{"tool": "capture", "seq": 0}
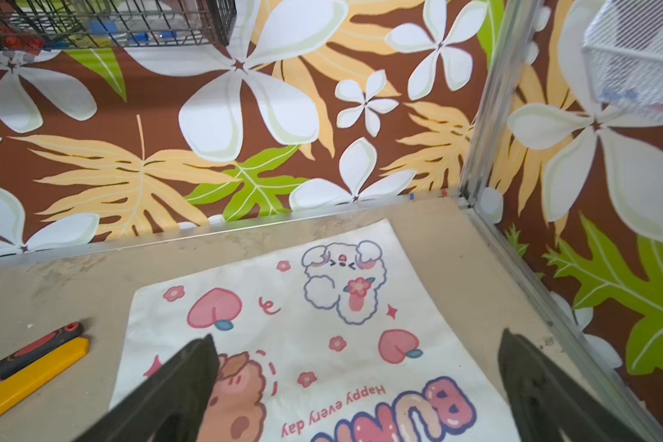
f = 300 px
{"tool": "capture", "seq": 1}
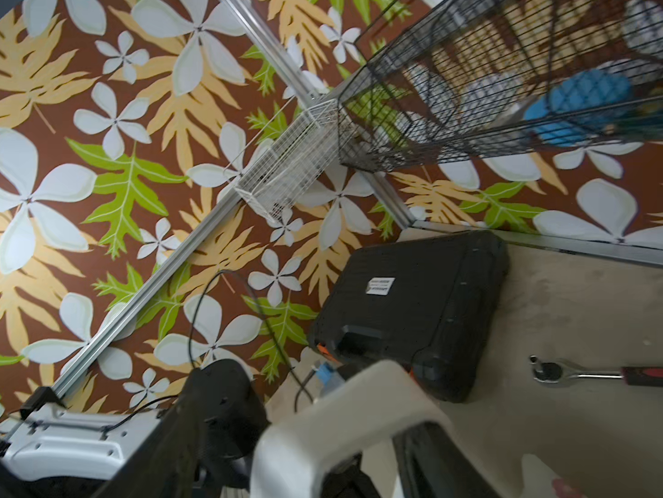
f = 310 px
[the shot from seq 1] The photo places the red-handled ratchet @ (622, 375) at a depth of 13.1 inches.
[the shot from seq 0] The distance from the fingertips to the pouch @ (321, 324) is 10.7 inches.
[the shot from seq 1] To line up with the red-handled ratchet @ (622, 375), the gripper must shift right.
